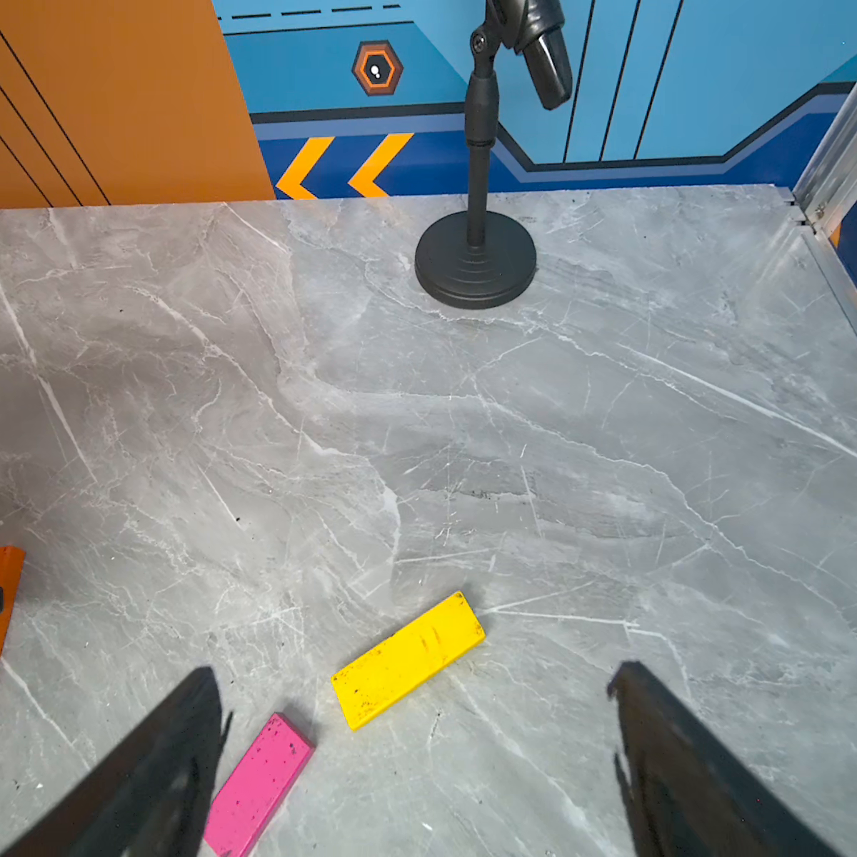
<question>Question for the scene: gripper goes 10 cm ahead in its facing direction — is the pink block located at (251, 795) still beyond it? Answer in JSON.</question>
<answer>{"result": false}</answer>
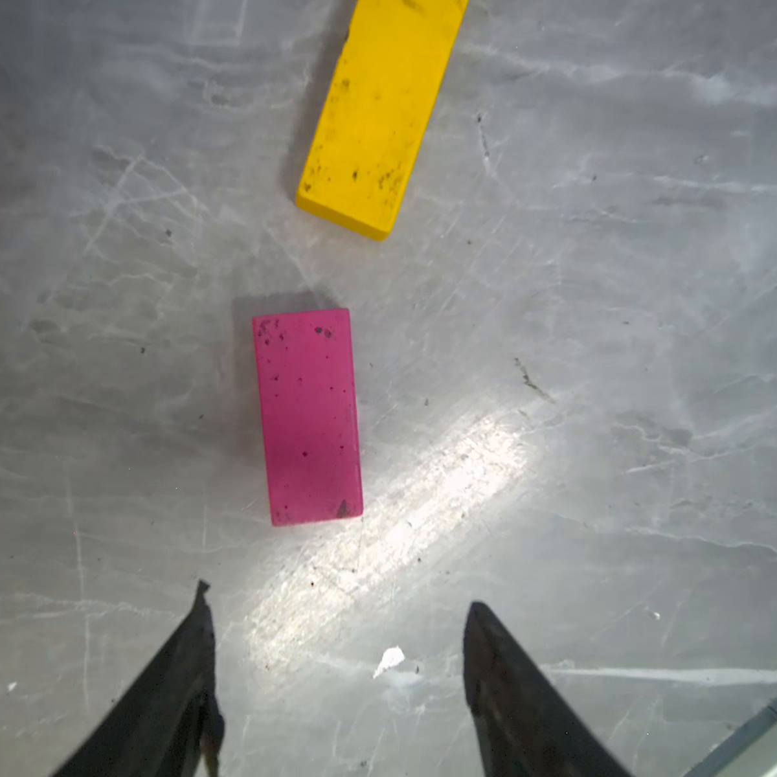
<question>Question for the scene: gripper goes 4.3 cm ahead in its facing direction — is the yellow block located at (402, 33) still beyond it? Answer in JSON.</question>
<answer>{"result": true}</answer>
